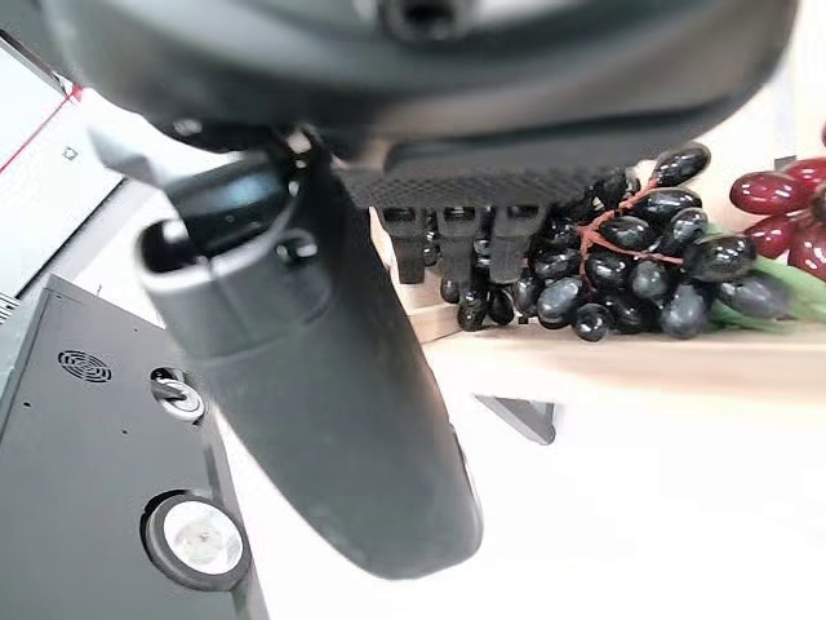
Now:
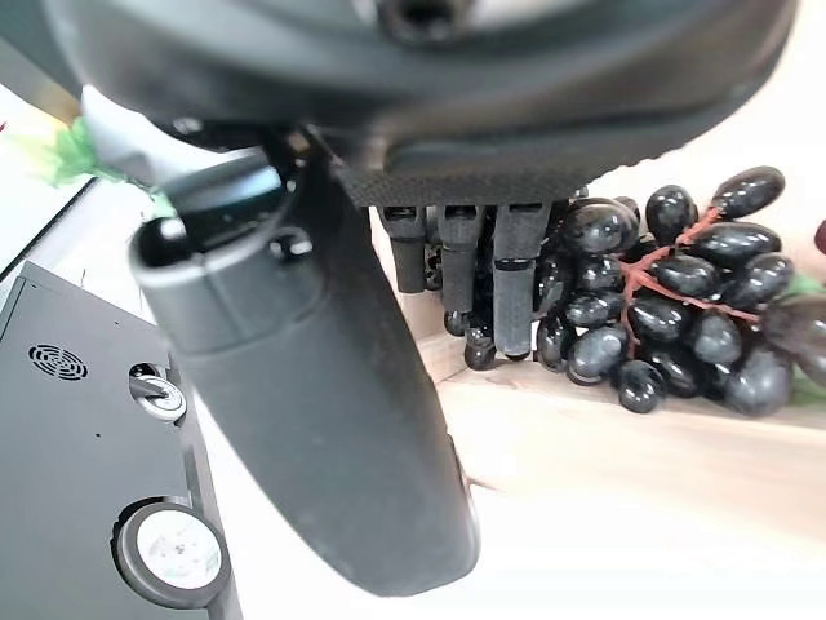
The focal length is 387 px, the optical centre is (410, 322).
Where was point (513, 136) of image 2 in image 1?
on the gripper
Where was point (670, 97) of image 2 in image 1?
on the gripper
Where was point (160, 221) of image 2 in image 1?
on the gripper
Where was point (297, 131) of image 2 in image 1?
on the gripper
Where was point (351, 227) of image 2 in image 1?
on the gripper
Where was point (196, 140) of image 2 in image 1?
on the gripper
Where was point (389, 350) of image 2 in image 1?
on the gripper
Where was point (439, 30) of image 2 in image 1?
on the gripper
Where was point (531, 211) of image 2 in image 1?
on the gripper
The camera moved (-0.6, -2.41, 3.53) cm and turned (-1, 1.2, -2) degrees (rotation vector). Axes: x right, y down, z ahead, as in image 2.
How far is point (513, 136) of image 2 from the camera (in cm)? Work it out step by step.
Same point in image 1: it moves with the camera, so can't triangulate
Estimated depth: about 5.2 cm
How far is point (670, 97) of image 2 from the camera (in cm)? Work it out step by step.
Same point in image 1: it moves with the camera, so can't triangulate
Estimated depth: about 4.6 cm
